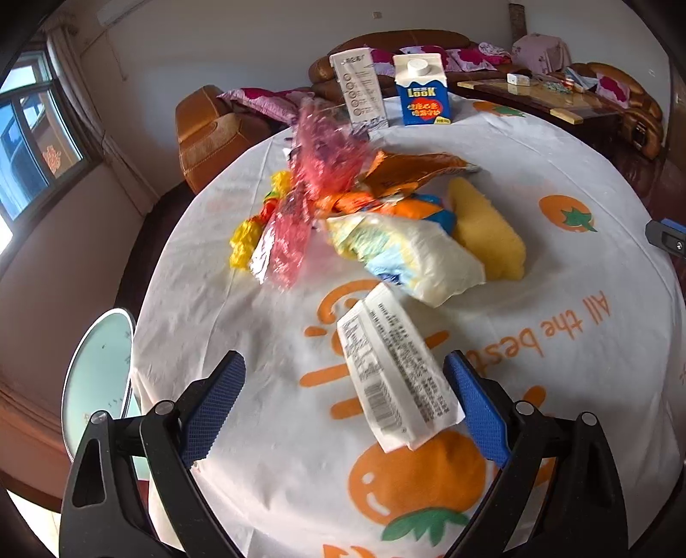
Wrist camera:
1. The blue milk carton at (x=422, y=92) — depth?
292 mm
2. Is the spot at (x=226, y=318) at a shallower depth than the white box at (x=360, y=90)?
Yes
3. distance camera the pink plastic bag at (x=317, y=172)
157 mm
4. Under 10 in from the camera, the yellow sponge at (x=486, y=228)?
Yes
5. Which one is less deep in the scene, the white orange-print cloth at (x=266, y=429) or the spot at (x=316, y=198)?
The white orange-print cloth at (x=266, y=429)
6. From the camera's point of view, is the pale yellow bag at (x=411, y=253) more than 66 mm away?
Yes
